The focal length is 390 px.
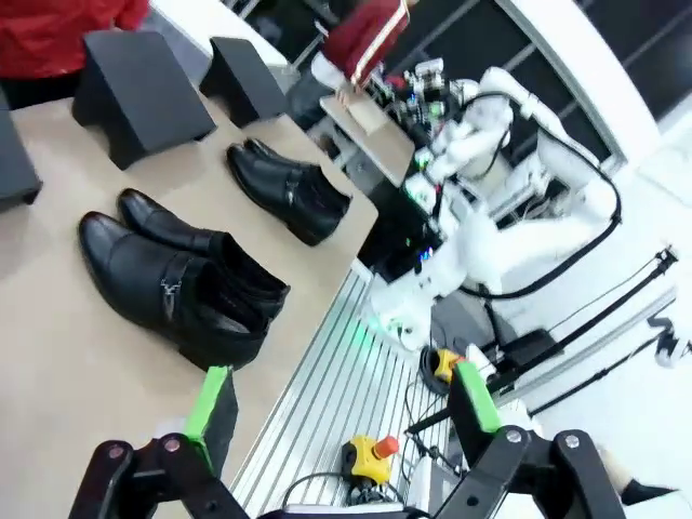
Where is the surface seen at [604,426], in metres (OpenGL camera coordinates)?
(1.636, -1.017, -1.945)

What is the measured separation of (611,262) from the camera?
2.974m

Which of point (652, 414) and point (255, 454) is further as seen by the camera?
point (652, 414)

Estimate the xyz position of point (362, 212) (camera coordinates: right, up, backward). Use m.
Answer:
(0.048, 0.149, -1.098)

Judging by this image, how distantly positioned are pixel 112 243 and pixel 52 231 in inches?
3.56

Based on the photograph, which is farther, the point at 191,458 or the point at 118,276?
the point at 118,276

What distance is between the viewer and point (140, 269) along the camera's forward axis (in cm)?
39.6

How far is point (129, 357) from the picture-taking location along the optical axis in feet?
1.255

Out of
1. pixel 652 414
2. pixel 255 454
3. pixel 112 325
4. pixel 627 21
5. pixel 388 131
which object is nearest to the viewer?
pixel 112 325

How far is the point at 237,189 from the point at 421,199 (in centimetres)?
147.8

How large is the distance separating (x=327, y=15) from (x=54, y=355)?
477.3cm

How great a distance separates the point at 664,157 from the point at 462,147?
10.156 ft

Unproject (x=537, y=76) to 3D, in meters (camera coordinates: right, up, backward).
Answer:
(2.155, 2.120, -3.675)

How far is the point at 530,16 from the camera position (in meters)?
3.178

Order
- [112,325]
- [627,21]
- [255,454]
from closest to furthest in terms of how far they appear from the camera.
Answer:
[112,325] → [255,454] → [627,21]

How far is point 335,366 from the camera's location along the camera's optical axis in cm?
84.9

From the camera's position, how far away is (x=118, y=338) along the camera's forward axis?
38.5cm

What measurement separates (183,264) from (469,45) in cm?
441.1

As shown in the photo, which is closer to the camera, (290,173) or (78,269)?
(78,269)

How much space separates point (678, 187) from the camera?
267.1 cm

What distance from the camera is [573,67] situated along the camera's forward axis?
330.7 cm

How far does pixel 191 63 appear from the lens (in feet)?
3.323

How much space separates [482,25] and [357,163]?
2.941 meters
